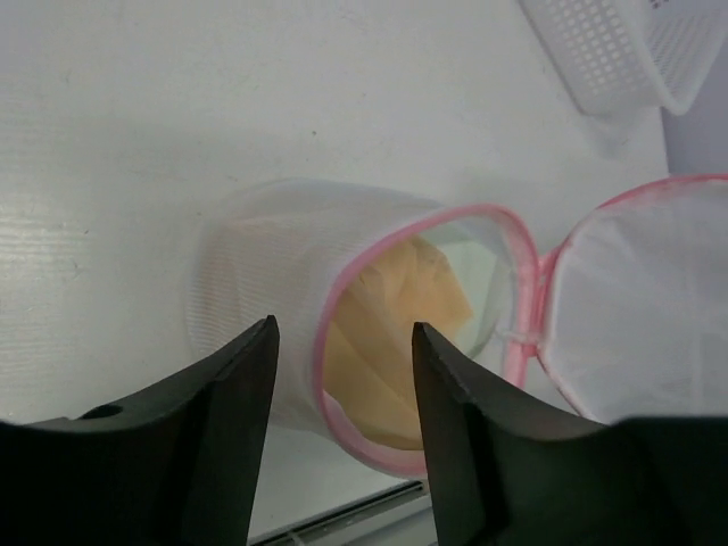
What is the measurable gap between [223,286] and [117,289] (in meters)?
0.06

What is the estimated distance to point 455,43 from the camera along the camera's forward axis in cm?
43.9

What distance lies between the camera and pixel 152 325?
0.888 ft

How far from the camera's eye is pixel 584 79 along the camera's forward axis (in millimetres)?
510

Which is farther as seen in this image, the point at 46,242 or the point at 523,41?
the point at 523,41

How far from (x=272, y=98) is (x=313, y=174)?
0.06 metres

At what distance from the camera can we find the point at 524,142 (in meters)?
0.48

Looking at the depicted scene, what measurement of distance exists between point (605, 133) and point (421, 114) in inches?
12.61

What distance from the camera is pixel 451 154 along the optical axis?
420mm

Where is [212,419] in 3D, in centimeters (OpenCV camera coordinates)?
(-2.9, 2.8, 8.6)

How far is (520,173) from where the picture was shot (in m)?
0.47

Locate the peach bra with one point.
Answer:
[387,330]

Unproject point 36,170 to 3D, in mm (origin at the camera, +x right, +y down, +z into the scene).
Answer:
(-182, -59, 246)

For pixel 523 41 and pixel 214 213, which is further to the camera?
pixel 523 41

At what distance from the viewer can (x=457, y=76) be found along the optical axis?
0.44 m

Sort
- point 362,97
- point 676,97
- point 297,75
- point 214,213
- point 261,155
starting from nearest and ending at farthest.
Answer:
point 214,213 < point 261,155 < point 297,75 < point 362,97 < point 676,97

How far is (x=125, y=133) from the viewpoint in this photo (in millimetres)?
272

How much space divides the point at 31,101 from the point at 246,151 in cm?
12.4
